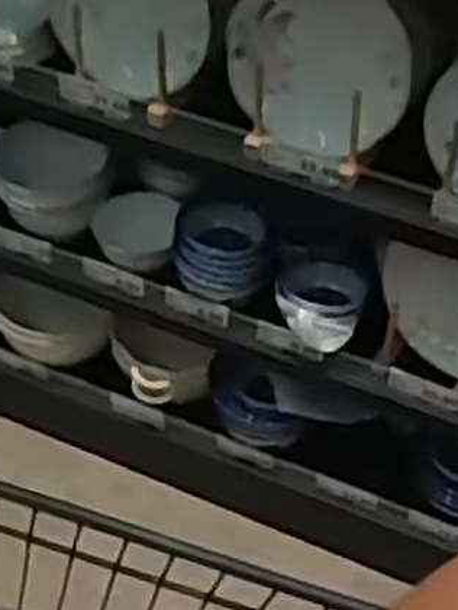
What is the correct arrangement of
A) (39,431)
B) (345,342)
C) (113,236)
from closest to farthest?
(345,342) → (113,236) → (39,431)

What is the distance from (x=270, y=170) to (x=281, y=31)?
0.482ft

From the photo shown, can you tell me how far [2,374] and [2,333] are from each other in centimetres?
8.9

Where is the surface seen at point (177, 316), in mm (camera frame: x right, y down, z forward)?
(-67, 16, 1436)

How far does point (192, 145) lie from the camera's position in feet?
3.97

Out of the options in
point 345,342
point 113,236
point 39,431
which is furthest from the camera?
point 39,431

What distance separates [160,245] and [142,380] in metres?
0.24

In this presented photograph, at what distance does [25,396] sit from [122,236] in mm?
408

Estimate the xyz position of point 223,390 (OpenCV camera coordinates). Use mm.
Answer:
(-7, 119, 1492)

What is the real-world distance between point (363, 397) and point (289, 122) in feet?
1.30

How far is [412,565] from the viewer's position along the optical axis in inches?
61.21

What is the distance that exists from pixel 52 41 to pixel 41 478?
770 mm

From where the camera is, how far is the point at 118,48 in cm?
126.3

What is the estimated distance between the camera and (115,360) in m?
1.59

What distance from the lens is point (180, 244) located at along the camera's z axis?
4.398 ft

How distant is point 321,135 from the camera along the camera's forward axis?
115.9 cm

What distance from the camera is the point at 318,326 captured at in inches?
51.60

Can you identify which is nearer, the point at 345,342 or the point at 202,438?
the point at 345,342

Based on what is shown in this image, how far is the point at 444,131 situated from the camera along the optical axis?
110.2 cm

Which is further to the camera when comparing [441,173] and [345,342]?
[345,342]

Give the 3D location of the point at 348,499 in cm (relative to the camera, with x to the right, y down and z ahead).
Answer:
(17.1, 27.9, 152.5)

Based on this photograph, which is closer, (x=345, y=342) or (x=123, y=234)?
(x=345, y=342)

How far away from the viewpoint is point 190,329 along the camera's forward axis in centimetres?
144.1
